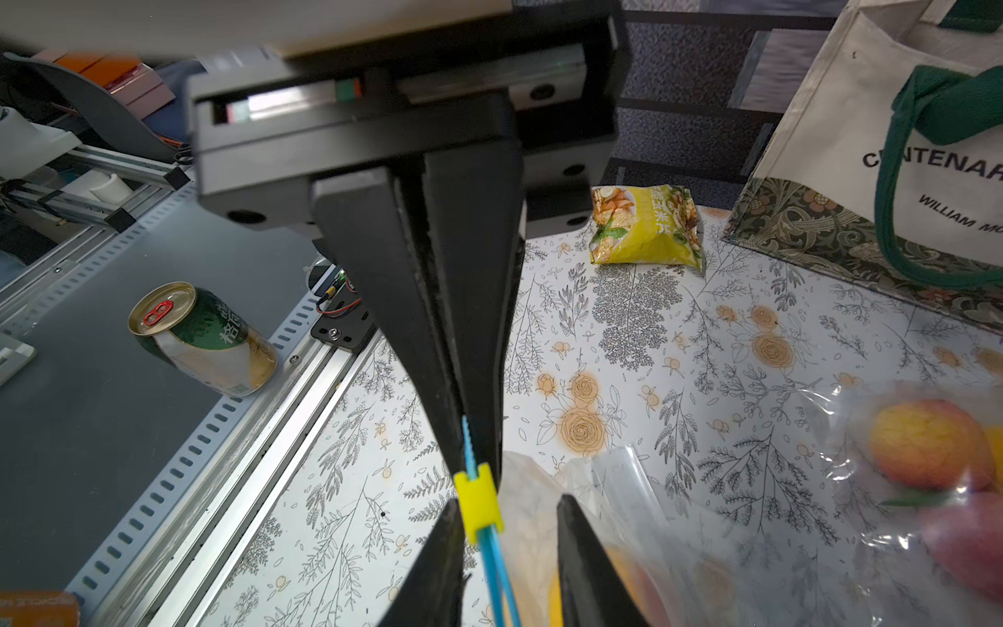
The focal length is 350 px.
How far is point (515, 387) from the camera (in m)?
0.368
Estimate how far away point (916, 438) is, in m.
0.265
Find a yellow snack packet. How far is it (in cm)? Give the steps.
Location: (645, 218)
Edge pixels: (597, 223), (696, 229)
Apparent size = sqrt((696 - 597)^2 + (229 - 223)^2) = 99 px
True size ≈ 12.6 cm
Distance = focal length * true size / apparent size = 350 * 12.6 / 99 = 44.5 cm
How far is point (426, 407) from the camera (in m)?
0.086
